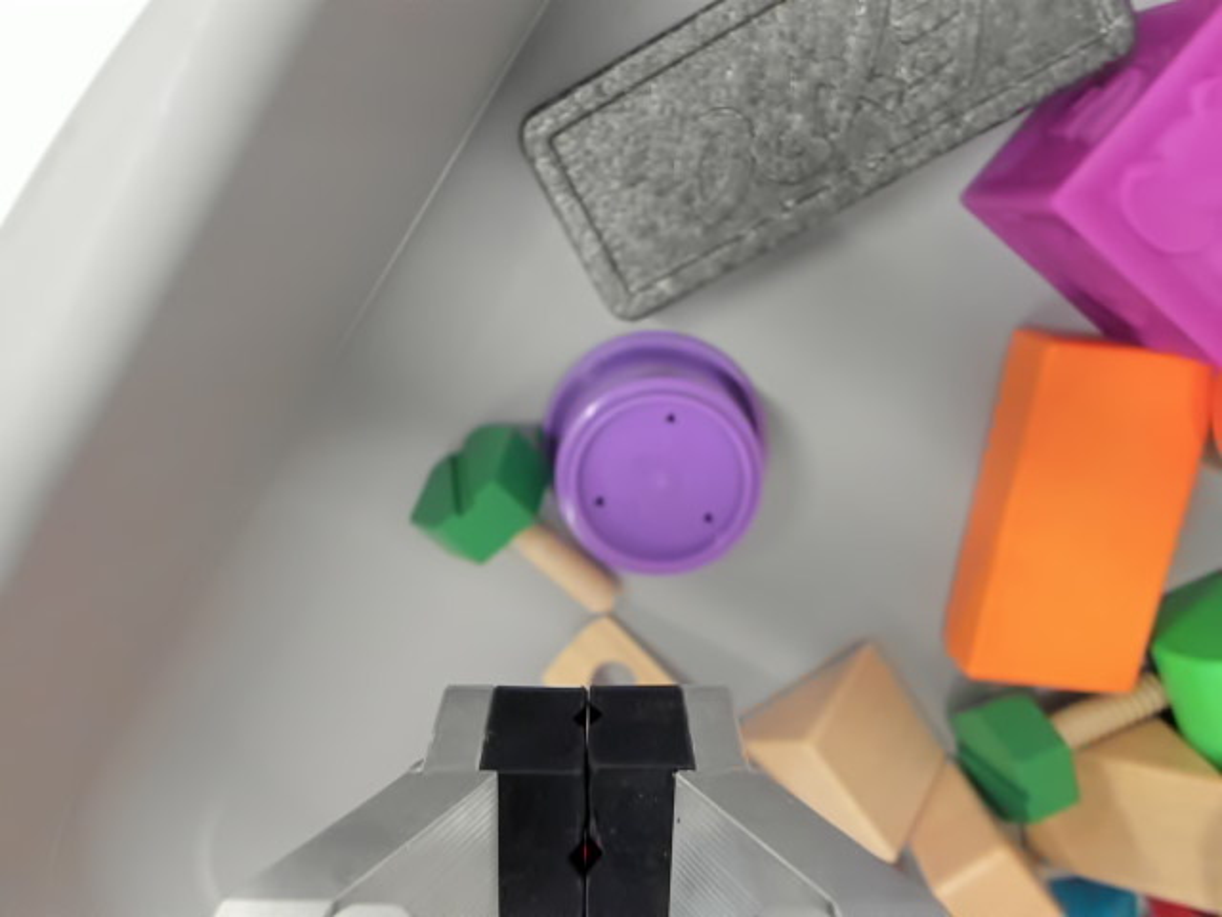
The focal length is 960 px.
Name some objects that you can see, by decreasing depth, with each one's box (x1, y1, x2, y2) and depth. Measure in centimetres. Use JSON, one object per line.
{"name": "natural wooden block", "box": [542, 617, 674, 688], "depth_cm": 26.7}
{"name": "natural wooden block", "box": [1027, 720, 1222, 911], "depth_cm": 26.4}
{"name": "natural wooden block", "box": [743, 644, 943, 862], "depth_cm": 26.2}
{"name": "green wooden nut", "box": [951, 693, 1079, 823], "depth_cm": 25.3}
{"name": "green wooden toy hammer", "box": [953, 571, 1222, 823], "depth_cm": 25.3}
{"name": "natural wooden block", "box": [911, 762, 1062, 917], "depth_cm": 25.0}
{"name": "orange block", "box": [945, 331, 1212, 692], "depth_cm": 23.9}
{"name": "green wooden nut", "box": [412, 426, 550, 564], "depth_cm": 22.8}
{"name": "purple plastic cup", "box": [544, 331, 766, 575], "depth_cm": 22.3}
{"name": "magenta cube", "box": [964, 0, 1222, 365], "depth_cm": 19.3}

